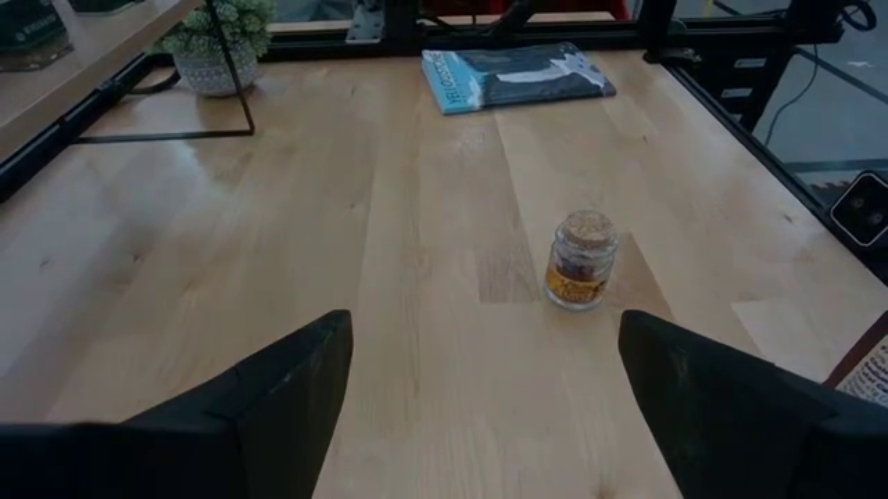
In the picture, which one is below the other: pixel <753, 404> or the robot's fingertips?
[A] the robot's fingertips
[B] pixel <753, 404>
[B] pixel <753, 404>
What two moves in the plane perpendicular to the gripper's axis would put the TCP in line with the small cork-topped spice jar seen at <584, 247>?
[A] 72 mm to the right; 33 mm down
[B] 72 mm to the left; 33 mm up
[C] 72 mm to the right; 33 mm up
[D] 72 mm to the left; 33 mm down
[A] 72 mm to the right; 33 mm down
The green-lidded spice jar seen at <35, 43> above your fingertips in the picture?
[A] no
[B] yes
[B] yes
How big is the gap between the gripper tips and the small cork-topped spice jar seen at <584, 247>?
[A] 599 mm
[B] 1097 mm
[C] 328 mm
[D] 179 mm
[D] 179 mm
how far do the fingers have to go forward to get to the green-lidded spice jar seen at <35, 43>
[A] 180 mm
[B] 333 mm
[A] 180 mm
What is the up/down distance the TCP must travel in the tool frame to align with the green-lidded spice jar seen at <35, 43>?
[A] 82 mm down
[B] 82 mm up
[B] 82 mm up
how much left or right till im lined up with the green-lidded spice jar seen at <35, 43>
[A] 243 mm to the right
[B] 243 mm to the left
[B] 243 mm to the left
